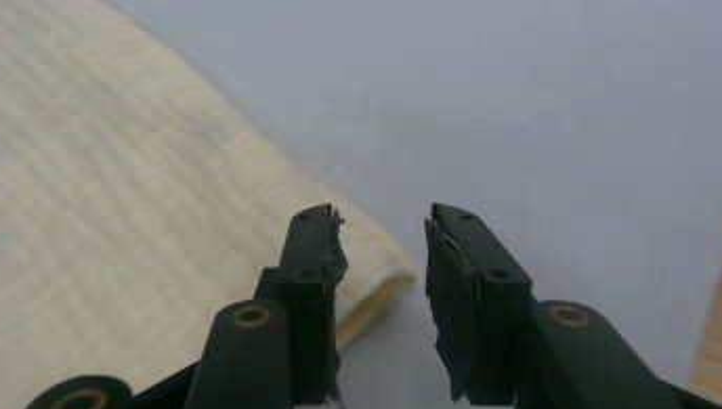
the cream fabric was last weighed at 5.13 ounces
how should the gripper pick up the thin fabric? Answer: pinch it gently by the corner
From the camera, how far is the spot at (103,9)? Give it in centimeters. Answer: 22.5
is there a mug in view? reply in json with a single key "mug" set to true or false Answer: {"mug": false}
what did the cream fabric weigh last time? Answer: 5.13 ounces
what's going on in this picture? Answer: a black two-fingered gripper is held open near the corner of a cream-coloured, wrinkly cloth lying on a plain pale surface.
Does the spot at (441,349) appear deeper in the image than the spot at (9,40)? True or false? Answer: False.
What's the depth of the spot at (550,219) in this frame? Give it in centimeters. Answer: 15.2
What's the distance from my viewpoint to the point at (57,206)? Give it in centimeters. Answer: 16.6
